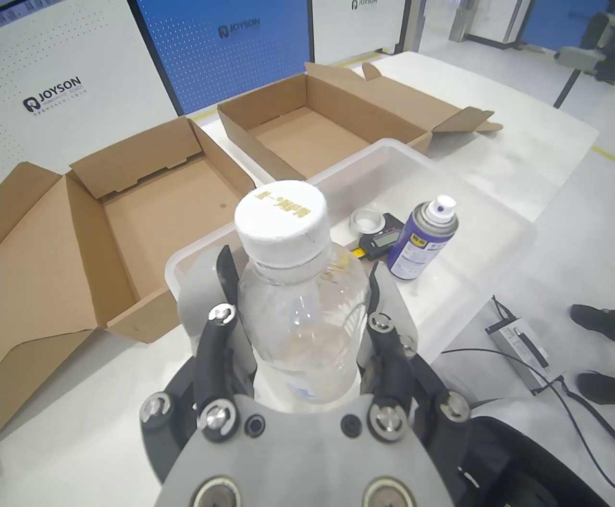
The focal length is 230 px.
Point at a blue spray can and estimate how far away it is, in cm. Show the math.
Location: (423, 240)
Opposite edges: (405, 222), (440, 251)
Size in pixels = √((440 − 405)² + (251 − 222)²) = 45 px
Real size ≈ 4.3 cm
Depth = focal length × real size / size in pixels = 230 × 4.3 / 45 = 22.0 cm
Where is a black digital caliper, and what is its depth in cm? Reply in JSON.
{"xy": [385, 238], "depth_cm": 29.9}
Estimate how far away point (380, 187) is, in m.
0.333
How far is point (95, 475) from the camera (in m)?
0.194
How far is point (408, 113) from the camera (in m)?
0.383
